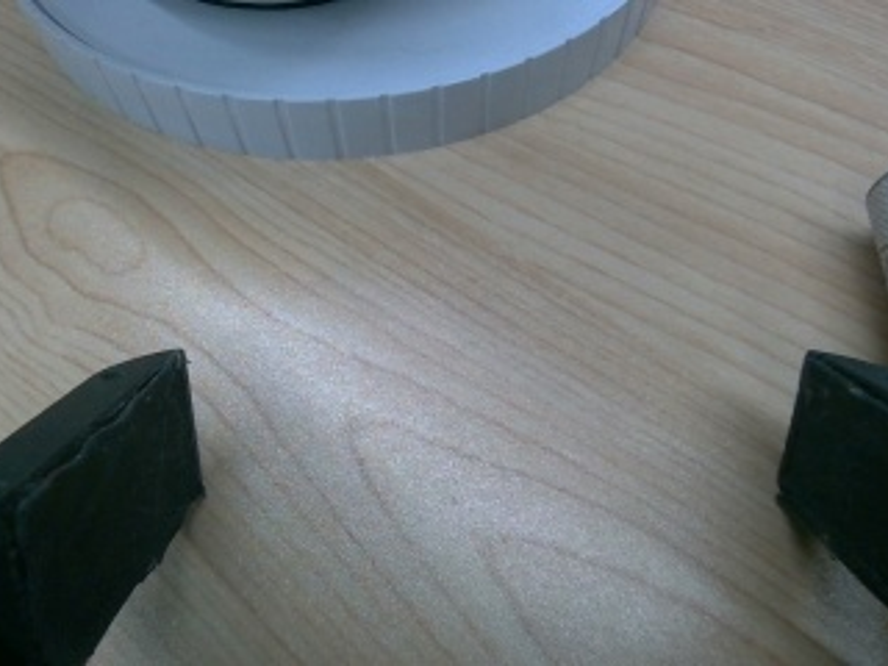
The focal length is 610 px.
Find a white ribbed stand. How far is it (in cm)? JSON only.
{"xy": [339, 79], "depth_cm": 11.8}
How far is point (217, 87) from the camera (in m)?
0.116
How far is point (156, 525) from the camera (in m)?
0.072
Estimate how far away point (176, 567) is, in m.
0.090
